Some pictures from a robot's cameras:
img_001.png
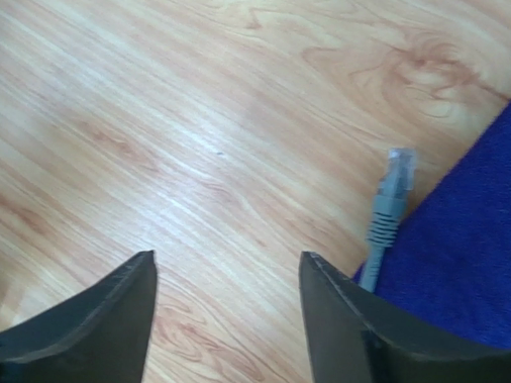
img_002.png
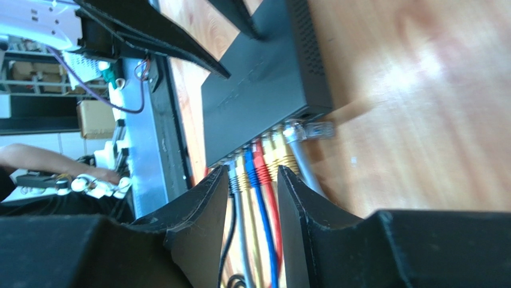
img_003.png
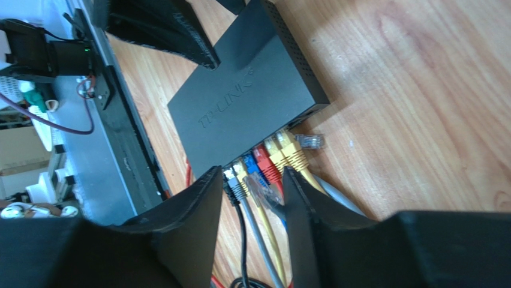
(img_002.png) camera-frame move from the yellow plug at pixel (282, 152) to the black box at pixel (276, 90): 0 inches left, 2 inches up and 0 inches back
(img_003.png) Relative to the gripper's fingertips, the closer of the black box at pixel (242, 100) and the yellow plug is the yellow plug.
